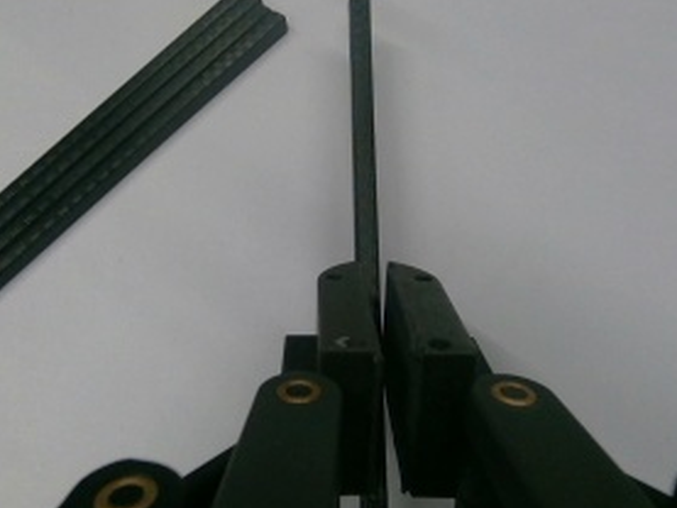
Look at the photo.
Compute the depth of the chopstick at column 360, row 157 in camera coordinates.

Estimated at 0.135 m.

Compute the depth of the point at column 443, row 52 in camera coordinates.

Estimated at 0.169 m.

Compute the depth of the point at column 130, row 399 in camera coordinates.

Estimated at 0.123 m.

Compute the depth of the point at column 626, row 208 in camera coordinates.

Estimated at 0.140 m.

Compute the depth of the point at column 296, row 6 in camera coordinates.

Estimated at 0.183 m.

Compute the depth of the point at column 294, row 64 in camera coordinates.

Estimated at 0.170 m.

